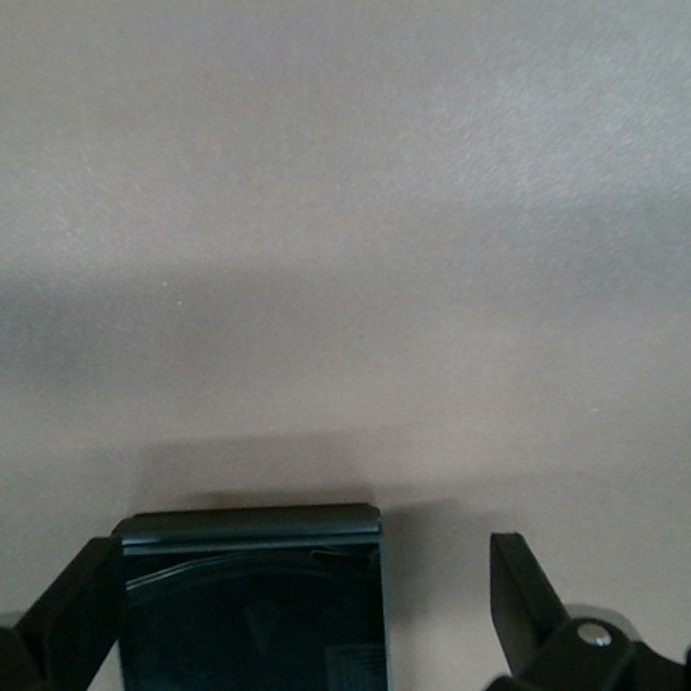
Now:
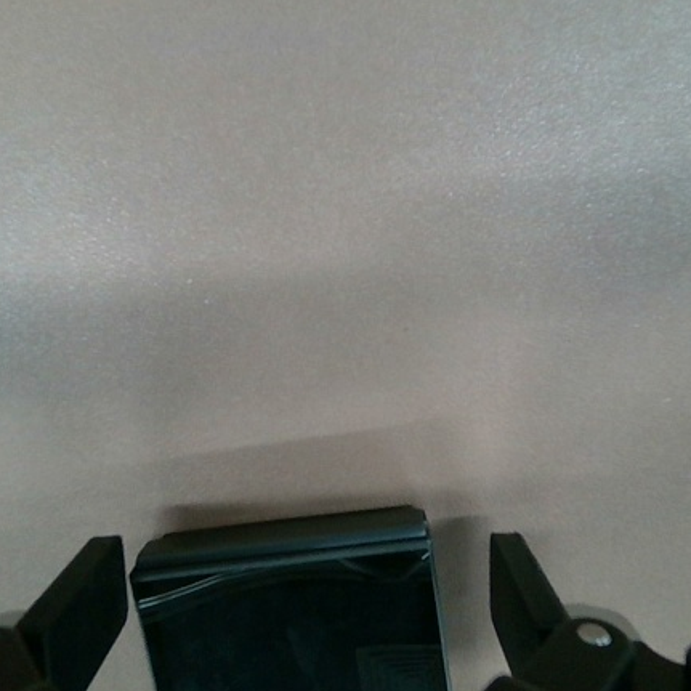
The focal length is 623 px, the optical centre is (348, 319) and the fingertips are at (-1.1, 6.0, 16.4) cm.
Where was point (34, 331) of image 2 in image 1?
[16, 323]
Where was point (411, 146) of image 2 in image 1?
[373, 170]
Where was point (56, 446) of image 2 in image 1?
[33, 431]
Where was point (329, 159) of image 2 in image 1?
[298, 178]
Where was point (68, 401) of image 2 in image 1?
[46, 390]
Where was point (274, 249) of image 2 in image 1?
[244, 258]
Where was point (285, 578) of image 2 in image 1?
[249, 571]
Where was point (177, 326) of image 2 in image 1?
[150, 325]
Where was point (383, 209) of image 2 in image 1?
[345, 226]
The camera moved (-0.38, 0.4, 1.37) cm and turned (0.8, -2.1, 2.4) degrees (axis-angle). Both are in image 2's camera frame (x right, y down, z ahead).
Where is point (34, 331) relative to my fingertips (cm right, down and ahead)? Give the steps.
In image 1: (16, 323)
Lens distortion: small
With the camera's turn undone = (16, 323) rotated by (-0.8, 2.1, -2.4) degrees = (45, 345)
Parallax in y = 345 - 331 = 14 px
Pixels from centre = 345 - 319 = 26 px
Depth = (focal length * move down - pixels from centre * move ahead) / parallax = (623 * 0.4 - 26 * 1.37) / 14 = (249.2 - 35.62) / 14 = 213.58 / 14 = 15.3 cm
Right of the camera = (x - centre x) * depth / focal length = (34 - 348) * 15.3 / 623 = -7.7 cm
Down from the camera = (y - centre y) * depth / focal length = (331 - 319) * 15.3 / 623 = 0.3 cm
Offset = (right, down, depth) - fingertips = (-7.7, 0.3, 15.3) - (-1.1, 6.0, 16.4) = (-6.6, -5.7, -1.1) cm
Would closing now pinch that exact spot? no
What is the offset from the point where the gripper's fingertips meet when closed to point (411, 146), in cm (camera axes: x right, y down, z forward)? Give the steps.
In image 1: (373, 170)
Lens distortion: small
With the camera's turn undone = (373, 170) rotated by (-0.8, 2.1, -2.4) degrees = (390, 177)
Parallax in y = 177 - 146 = 31 px
Pixels from centre = 177 - 319 = -142 px
Depth = (focal length * move down - pixels from centre * move ahead) / parallax = (623 * 0.4 - (-142) * 1.37) / 31 = (249.2 - (-194.54)) / 31 = 443.74 / 31 = 14.3 cm
Right of the camera = (x - centre x) * depth / focal length = (411 - 348) * 14.3 / 623 = 1.4 cm
Down from the camera = (y - centre y) * depth / focal length = (146 - 319) * 14.3 / 623 = -4.0 cm
Offset = (right, down, depth) - fingertips = (1.4, -4.0, 14.3) - (-1.1, 6.0, 16.4) = (2.5, -10.0, -2.1) cm
Would closing now pinch that exact spot? no
